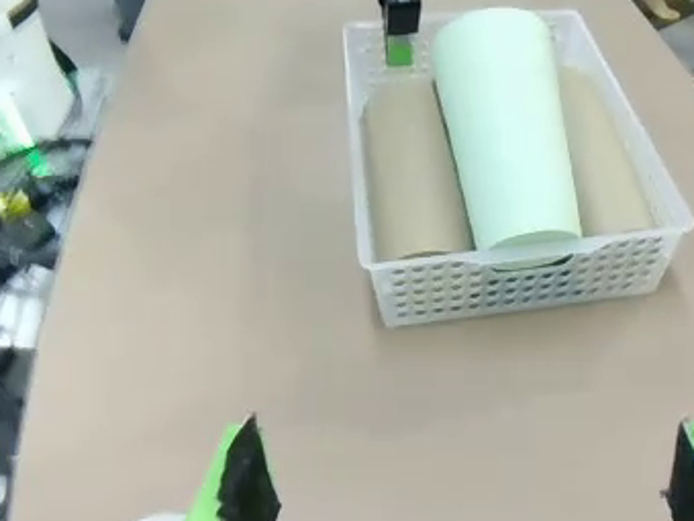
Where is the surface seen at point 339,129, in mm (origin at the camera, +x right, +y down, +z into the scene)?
(-8, -115, 652)

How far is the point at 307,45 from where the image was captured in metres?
0.763

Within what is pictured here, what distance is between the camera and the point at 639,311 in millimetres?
478

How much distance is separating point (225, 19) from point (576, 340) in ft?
1.874

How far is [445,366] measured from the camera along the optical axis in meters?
0.467

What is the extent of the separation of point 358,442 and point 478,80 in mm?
232

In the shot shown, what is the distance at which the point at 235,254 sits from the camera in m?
0.558

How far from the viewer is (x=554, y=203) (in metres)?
0.416

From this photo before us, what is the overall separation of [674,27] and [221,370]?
2.354 m

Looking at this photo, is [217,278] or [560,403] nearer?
[560,403]

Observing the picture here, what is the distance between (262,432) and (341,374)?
0.063 metres

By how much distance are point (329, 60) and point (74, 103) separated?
41.7 centimetres

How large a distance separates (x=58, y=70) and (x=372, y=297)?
62.5cm

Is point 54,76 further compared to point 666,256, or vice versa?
point 54,76

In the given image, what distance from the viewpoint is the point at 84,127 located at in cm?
92.5

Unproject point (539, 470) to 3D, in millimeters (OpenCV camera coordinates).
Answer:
(109, 123, 408)

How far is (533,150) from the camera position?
1.390ft

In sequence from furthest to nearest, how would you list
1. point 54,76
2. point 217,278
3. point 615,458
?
1. point 54,76
2. point 217,278
3. point 615,458

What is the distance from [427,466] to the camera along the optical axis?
0.420 meters

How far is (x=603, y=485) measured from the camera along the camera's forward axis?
0.395 meters

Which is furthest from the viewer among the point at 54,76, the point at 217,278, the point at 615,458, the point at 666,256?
the point at 54,76

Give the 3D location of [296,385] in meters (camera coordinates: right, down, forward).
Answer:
(-0.033, 0.079, 0.471)

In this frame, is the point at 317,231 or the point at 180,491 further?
the point at 317,231
